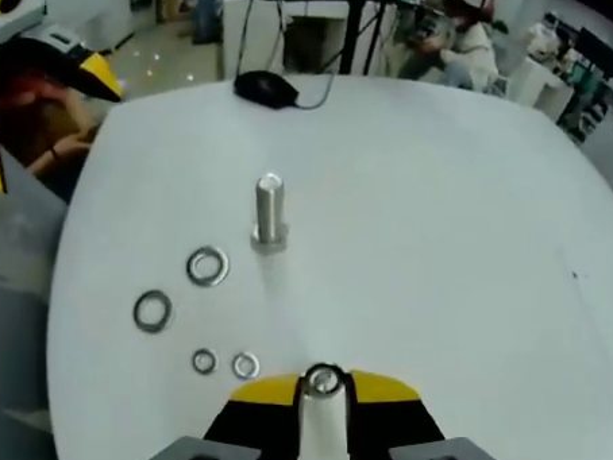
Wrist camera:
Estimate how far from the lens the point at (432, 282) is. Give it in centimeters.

23.2

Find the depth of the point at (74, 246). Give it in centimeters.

21.9

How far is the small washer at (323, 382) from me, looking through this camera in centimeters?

12.1

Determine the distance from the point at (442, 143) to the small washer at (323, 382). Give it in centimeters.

38.2

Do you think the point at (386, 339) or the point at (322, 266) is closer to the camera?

point at (386, 339)

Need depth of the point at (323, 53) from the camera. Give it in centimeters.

204.4

